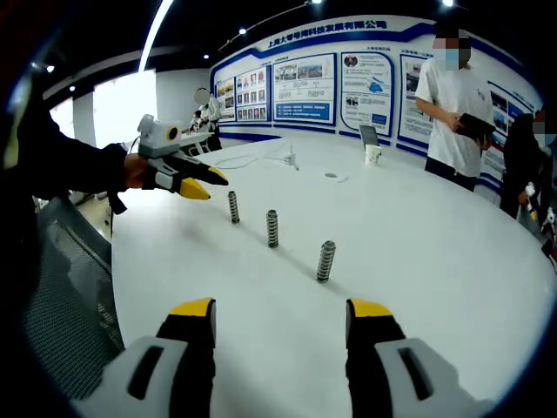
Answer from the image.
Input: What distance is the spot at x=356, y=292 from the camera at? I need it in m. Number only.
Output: 0.194
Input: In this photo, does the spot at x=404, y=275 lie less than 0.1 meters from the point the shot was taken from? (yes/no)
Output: no
